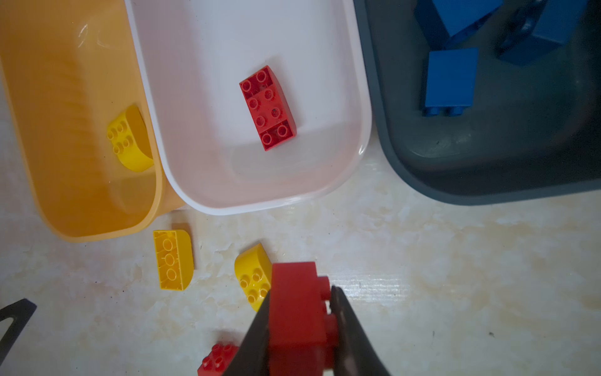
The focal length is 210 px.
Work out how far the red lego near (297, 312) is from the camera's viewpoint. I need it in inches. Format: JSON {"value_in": 2.9}
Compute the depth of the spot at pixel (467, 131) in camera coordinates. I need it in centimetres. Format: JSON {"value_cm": 17.0}
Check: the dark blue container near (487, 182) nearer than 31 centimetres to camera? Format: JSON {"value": true}
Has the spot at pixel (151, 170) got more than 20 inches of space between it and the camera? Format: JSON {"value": false}
